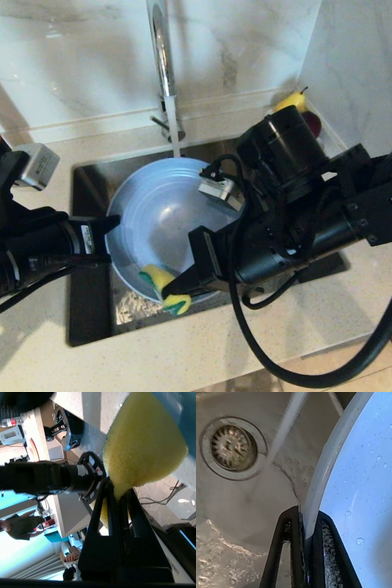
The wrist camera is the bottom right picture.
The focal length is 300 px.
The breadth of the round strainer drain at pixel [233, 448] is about 11.3 cm.
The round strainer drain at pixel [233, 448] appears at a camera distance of 51.7 cm.
